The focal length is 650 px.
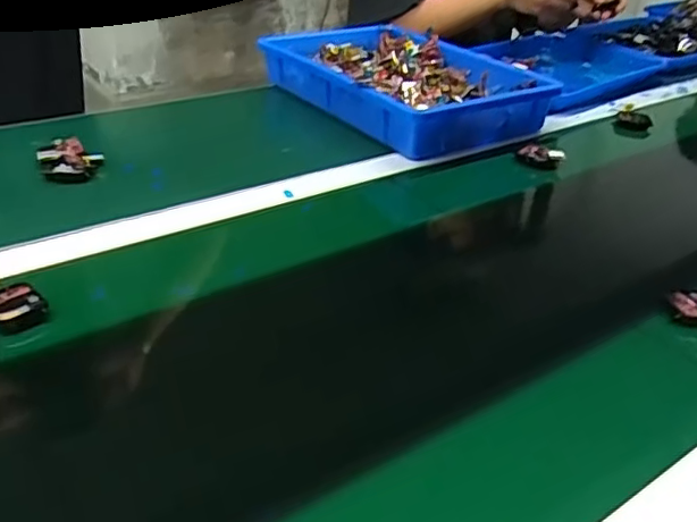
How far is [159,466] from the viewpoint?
1476 mm

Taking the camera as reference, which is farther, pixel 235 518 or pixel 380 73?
pixel 235 518

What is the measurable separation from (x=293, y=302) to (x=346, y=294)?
0.127 meters

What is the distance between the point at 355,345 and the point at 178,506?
541 millimetres

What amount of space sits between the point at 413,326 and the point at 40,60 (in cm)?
93.4

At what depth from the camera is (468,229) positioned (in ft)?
4.962

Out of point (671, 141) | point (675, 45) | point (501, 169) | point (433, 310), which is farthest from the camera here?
point (671, 141)

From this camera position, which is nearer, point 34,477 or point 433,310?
point 34,477

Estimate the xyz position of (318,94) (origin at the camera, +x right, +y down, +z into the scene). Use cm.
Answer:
(-3.9, -21.6, 84.5)

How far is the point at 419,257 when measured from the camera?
4.906 feet

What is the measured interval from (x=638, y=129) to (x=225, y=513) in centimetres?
118.6

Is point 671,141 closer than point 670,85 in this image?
No

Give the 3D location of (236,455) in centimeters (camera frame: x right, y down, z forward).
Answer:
(-26.1, 45.5, 151.8)

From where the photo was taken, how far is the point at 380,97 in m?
0.727

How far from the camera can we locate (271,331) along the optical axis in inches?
60.12

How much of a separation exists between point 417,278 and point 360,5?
2.040 ft

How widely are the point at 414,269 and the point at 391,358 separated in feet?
0.702

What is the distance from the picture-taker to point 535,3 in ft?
3.418

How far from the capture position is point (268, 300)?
4.996 ft

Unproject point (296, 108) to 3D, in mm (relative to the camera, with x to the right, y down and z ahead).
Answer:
(-72, -214, 909)

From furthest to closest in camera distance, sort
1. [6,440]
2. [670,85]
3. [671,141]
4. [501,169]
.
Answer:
1. [671,141]
2. [670,85]
3. [6,440]
4. [501,169]

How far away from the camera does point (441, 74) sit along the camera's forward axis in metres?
0.904

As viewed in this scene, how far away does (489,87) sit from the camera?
88.2 cm
